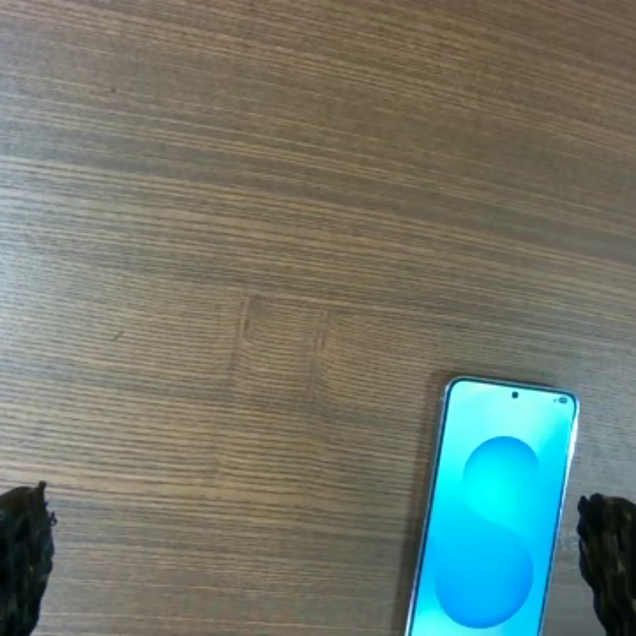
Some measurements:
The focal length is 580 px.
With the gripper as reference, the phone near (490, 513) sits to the right.
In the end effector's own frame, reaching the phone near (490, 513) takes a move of 8.0 cm right, 13.4 cm down and 13.8 cm forward.
